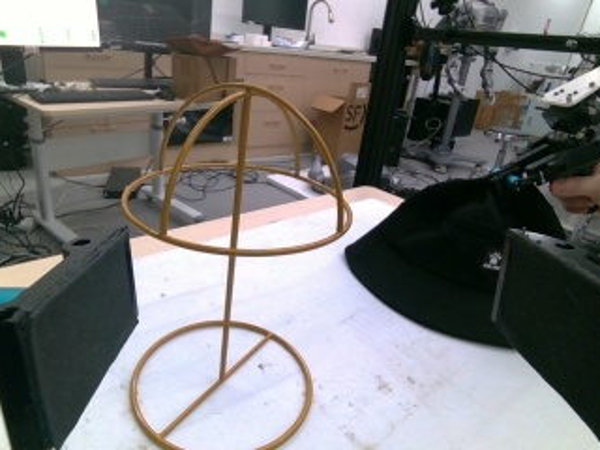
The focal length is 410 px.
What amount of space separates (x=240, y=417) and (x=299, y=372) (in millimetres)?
75

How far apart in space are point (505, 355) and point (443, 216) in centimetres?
18.1

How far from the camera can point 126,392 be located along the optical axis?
340 millimetres

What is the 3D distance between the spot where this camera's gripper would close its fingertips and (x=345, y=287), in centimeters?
43.4

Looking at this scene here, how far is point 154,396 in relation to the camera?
34.2 cm

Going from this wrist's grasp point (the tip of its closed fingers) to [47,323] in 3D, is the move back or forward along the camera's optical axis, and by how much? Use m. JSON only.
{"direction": "back", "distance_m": 0.055}

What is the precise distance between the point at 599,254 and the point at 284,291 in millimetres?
2360

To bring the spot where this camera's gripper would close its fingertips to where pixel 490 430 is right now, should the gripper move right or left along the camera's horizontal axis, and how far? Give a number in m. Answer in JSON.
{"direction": "right", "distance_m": 0.162}

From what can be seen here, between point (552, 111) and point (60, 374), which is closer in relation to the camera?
point (60, 374)

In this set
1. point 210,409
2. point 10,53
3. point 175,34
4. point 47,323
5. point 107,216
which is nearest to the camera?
point 47,323

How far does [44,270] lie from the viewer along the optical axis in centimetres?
50.6

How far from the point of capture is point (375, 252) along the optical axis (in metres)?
0.59

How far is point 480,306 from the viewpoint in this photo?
50.4cm

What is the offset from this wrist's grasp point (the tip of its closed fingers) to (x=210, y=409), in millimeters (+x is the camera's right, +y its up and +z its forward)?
(-78, -149, 225)

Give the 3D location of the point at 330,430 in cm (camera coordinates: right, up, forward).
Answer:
(2.5, -17.0, 33.8)

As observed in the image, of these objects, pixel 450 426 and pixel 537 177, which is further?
pixel 537 177

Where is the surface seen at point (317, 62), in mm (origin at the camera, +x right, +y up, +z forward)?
(131, 1242, 3125)

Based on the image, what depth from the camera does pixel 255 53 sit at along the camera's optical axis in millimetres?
2806

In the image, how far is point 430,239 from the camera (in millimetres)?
539

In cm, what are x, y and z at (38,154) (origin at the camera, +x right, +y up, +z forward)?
(-110.2, 29.6, 163.8)

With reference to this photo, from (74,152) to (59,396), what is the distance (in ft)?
6.61

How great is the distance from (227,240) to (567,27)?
4.99 metres

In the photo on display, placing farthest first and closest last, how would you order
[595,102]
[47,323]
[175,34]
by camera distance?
[175,34]
[595,102]
[47,323]

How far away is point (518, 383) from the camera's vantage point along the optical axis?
0.42m

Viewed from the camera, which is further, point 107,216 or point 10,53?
point 107,216

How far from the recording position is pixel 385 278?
54.5cm

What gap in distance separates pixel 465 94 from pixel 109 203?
3.35 meters
